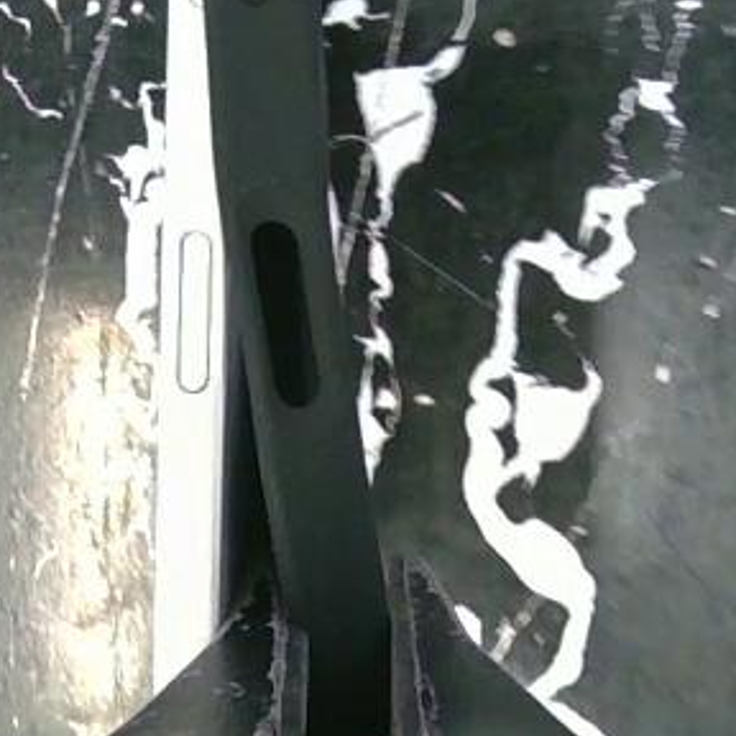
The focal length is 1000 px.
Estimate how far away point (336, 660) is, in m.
0.11
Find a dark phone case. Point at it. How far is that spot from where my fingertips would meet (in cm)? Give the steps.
Where the fingertips would meet: at (351, 578), depth ≈ 14.9 cm
Dark phone case: at (305, 336), depth ≈ 10.6 cm
Forward = object depth − fingertip depth = 10.6 − 14.9 = -4.3 cm
Right of the fingertips ≈ -0.4 cm
Down from the fingertips ≈ -3.1 cm
Total distance = √(forward² + right² + down²) = √((-4.3)² + (-0.4)² + (-3.1)²) = 5.3 cm
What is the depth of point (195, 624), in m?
0.11
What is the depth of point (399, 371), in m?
0.19
